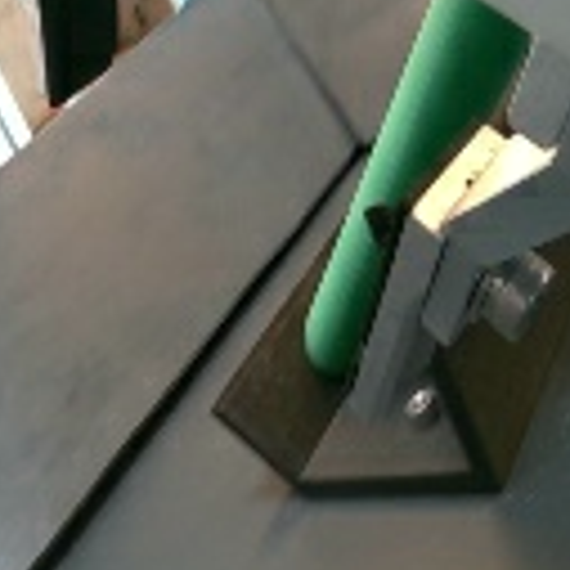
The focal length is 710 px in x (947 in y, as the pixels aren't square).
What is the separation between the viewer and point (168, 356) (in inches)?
16.73

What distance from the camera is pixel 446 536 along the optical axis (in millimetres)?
216

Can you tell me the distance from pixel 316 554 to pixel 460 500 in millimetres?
50

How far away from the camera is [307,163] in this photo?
0.552 meters

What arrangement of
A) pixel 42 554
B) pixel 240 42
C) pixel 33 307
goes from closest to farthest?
1. pixel 42 554
2. pixel 33 307
3. pixel 240 42

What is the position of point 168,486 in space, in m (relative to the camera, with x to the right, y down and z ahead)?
(-0.058, 0.075, 0.342)

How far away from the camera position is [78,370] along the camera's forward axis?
40.8 centimetres

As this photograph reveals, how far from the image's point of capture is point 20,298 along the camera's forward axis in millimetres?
433

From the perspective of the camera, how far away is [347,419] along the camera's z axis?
27.7cm

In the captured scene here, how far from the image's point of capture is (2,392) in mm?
390

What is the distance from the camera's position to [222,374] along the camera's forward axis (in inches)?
15.99

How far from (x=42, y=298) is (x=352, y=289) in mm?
245

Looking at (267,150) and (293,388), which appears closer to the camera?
(293,388)

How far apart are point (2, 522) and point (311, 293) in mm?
184

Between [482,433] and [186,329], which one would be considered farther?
[186,329]

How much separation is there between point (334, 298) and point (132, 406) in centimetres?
16.8

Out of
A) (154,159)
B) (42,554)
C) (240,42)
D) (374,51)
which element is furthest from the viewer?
(240,42)

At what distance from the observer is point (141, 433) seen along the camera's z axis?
40.1 cm

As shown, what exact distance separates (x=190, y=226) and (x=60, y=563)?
209 millimetres

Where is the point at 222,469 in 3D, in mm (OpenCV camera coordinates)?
(-29, 64, 324)

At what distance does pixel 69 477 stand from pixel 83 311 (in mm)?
97

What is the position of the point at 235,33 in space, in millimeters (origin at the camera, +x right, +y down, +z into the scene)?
(-46, -168, 642)

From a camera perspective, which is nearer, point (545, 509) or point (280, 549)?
point (545, 509)
